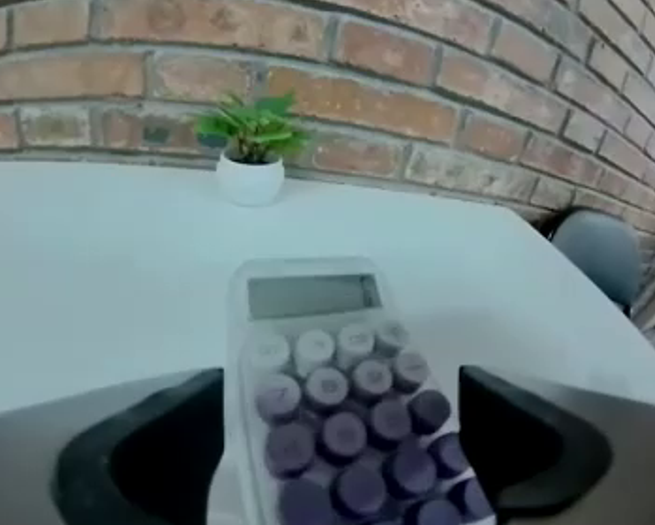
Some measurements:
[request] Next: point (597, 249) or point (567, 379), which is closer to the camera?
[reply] Point (567, 379).
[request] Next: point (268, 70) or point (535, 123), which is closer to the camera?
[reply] Point (268, 70).
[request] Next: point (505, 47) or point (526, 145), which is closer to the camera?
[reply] Point (505, 47).
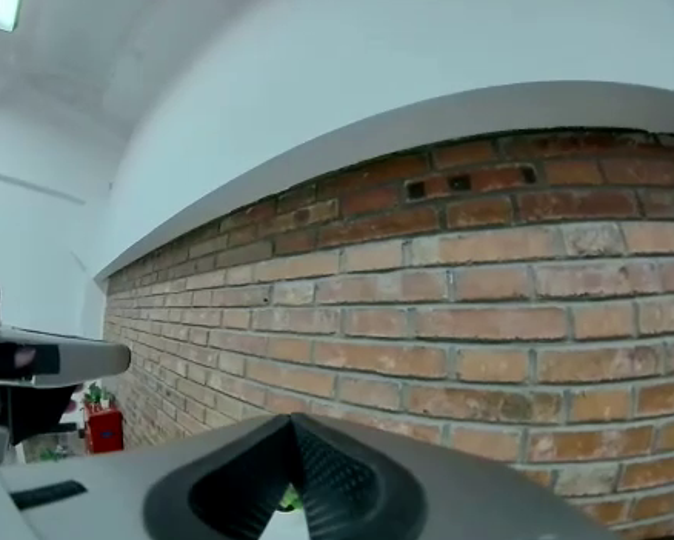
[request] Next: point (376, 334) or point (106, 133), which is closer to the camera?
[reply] Point (376, 334).
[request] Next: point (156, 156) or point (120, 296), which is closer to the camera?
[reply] Point (156, 156).
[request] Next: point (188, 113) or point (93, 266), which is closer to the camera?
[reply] Point (188, 113).
